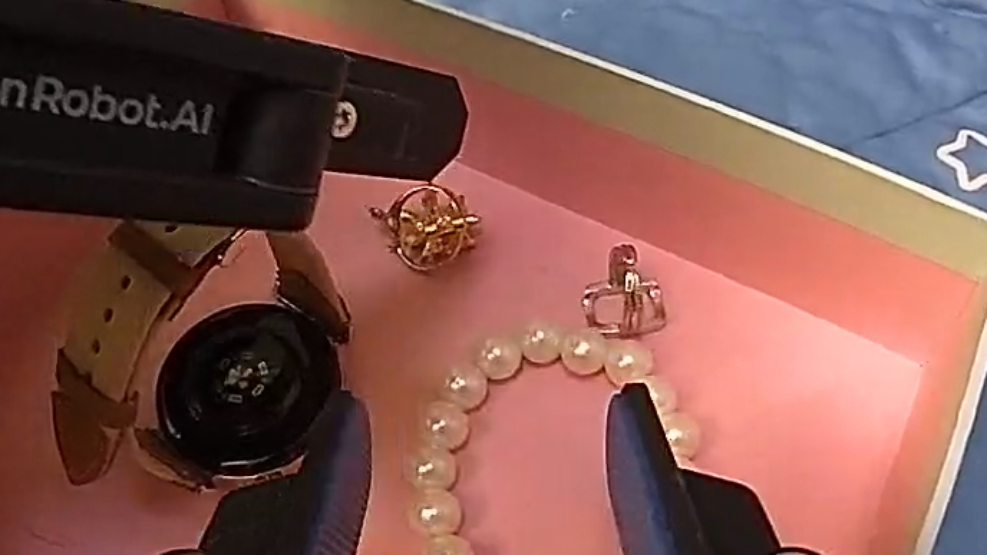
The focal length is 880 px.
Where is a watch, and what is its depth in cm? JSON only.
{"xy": [220, 387], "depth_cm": 17.0}
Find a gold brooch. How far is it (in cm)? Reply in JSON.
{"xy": [425, 225], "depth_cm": 19.7}
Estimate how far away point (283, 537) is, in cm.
8.5
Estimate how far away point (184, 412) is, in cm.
16.8
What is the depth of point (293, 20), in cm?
21.4
